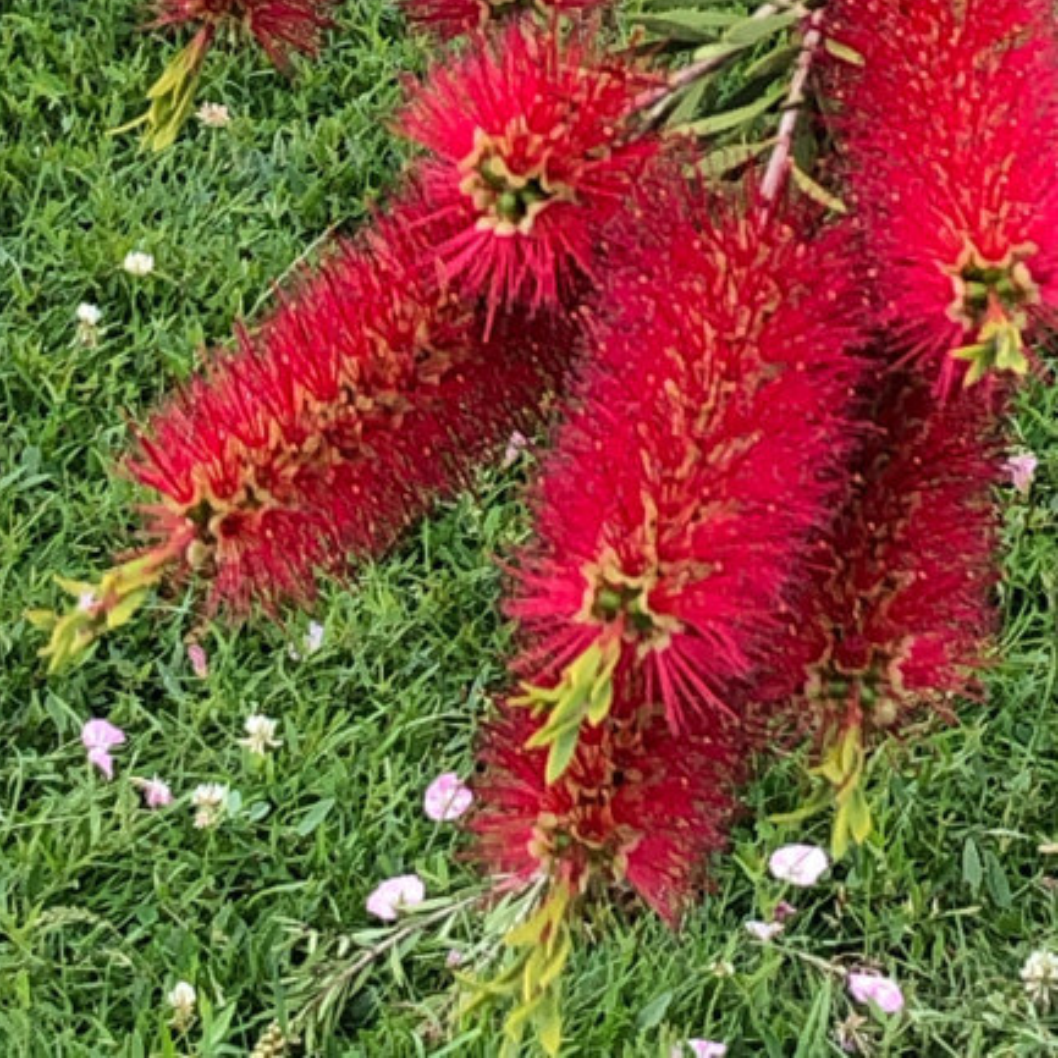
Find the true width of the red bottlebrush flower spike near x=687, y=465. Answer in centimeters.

It measures about 5.2 centimetres.

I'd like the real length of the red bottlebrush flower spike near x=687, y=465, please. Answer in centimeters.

About 11.1 centimetres.

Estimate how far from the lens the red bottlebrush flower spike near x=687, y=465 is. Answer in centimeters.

I'd say 68.2 centimetres.

